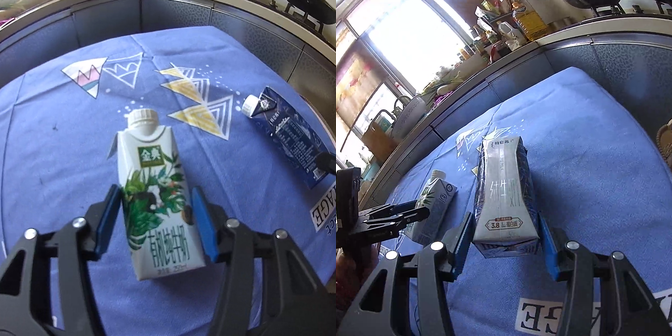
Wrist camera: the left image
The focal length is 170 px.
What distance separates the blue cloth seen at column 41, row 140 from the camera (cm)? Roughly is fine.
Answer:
Maybe 19 centimeters.
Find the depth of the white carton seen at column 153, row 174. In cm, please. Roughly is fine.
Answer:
I'd estimate 12 centimeters.
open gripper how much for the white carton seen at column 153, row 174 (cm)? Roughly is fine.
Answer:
5 centimeters wide.
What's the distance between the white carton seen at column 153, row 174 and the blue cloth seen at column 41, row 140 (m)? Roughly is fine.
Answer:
Around 0.17 meters.
